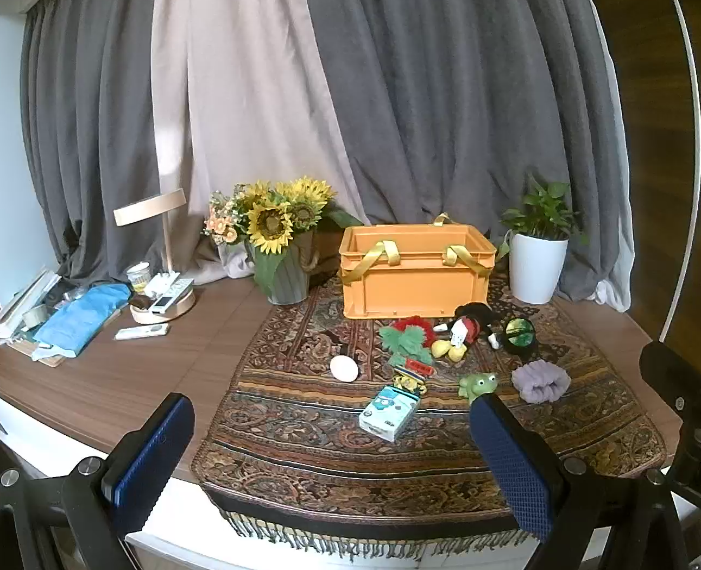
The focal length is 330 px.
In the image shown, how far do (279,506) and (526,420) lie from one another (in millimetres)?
345

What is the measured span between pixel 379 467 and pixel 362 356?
0.227 metres

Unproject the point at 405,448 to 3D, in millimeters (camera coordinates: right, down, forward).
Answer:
(71, 202, 378)

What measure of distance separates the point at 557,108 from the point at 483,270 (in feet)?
1.418

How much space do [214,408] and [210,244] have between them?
60.9cm

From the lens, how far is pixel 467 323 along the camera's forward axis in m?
0.513

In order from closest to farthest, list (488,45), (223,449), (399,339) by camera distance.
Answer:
(223,449) < (399,339) < (488,45)

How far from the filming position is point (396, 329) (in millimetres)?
534

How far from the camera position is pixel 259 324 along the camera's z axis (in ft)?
2.222

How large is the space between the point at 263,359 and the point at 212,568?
1.565 ft

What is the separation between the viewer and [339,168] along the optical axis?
2.615 ft

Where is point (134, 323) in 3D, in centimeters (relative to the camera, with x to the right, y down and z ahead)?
(-53.3, 9.0, 70.1)

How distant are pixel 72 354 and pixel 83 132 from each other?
0.640 meters

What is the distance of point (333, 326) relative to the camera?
0.652 metres

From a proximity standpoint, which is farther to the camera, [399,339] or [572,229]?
[572,229]

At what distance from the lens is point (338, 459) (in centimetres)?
36.7

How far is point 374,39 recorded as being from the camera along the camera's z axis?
604 mm

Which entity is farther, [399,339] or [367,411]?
[399,339]

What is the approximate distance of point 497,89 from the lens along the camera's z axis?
64.8cm

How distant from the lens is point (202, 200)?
84.2cm

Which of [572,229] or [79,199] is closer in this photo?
[572,229]

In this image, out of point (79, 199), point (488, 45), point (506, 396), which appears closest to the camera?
point (506, 396)

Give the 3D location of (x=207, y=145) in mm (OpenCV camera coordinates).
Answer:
(-352, -354, 729)
